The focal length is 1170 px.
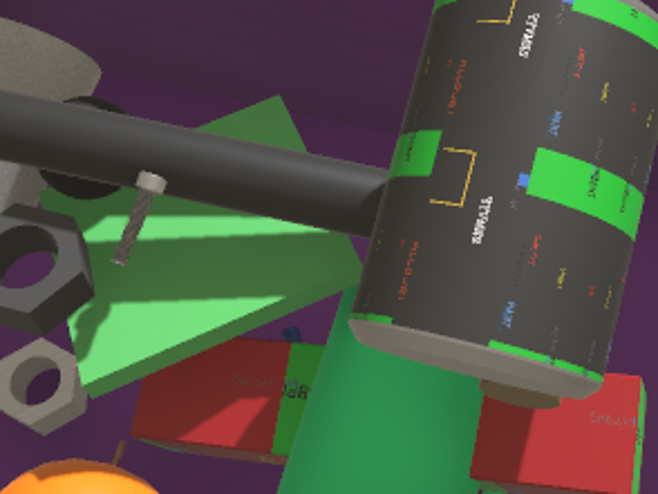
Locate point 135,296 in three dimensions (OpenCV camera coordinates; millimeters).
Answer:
(-68, 17, 430)

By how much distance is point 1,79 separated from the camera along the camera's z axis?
457 millimetres

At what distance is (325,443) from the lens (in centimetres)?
39.4

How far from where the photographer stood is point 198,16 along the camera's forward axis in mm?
498

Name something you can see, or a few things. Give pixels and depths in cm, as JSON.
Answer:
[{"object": "tile", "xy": [195, 269], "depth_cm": 43.1}, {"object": "can", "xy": [518, 179], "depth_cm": 30.2}, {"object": "nut", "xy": [14, 242], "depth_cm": 43.4}]

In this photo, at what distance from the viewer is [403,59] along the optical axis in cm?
47.5

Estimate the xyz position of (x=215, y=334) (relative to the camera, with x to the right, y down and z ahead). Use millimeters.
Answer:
(-39, 30, 414)

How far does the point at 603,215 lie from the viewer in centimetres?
30.7

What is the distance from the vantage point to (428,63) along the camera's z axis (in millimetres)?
329

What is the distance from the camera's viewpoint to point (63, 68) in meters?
0.469

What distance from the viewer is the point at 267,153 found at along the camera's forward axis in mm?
404
